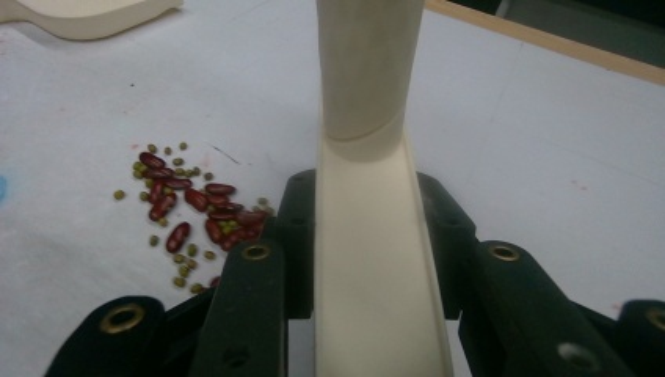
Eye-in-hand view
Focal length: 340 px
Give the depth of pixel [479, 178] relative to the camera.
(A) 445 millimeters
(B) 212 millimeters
(B)
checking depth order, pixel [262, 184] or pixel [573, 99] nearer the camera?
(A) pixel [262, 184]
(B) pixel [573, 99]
(A)
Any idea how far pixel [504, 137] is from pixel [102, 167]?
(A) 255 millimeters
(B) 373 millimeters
(A)
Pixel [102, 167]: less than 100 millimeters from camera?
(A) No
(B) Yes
(A)
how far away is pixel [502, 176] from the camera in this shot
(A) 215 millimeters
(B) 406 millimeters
(A)
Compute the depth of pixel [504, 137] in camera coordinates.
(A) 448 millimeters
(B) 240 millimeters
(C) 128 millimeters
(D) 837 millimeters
(B)
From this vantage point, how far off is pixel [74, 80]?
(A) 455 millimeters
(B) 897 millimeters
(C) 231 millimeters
(C)
